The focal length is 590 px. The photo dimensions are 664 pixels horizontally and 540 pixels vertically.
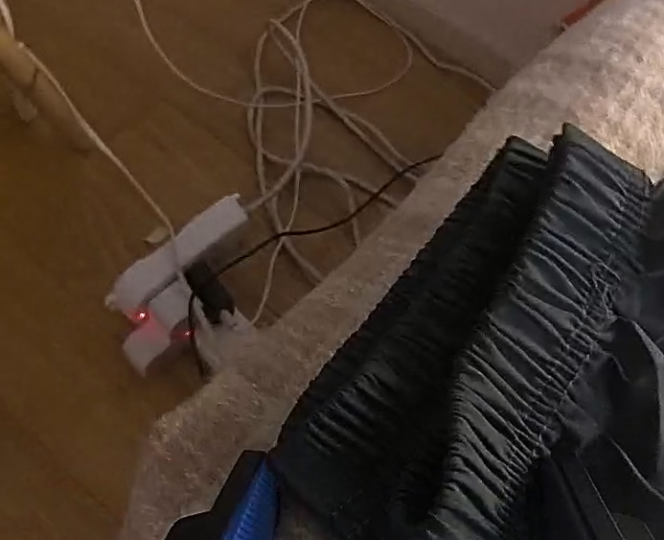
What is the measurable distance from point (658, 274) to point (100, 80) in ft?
2.136

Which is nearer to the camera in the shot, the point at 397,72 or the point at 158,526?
the point at 158,526

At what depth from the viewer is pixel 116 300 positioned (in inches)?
17.40

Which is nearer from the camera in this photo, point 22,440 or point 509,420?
point 509,420

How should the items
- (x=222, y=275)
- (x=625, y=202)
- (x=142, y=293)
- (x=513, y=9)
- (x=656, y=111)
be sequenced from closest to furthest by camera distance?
1. (x=625, y=202)
2. (x=656, y=111)
3. (x=142, y=293)
4. (x=222, y=275)
5. (x=513, y=9)

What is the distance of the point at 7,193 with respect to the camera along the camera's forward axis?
54.5cm

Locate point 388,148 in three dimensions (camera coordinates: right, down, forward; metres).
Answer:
(0.060, -0.134, 0.636)

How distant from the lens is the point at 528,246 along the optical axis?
0.374 feet

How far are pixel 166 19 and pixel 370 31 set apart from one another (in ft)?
0.867

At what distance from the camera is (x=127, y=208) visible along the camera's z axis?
0.555 m

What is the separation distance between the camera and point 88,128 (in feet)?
1.839

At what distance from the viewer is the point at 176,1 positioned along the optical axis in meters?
0.708

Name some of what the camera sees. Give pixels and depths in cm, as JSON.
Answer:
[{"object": "gathered elastic waistband", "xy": [498, 337], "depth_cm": 10.4}, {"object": "white power strip", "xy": [182, 297], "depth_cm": 44.5}]

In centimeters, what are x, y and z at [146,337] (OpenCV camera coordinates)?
(-14.9, 5.1, 45.2)

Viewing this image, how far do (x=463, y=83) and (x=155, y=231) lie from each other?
42.0cm

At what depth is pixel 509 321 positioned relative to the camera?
0.347 ft

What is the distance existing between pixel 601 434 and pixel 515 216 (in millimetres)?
51

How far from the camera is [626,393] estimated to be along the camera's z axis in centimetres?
11.2
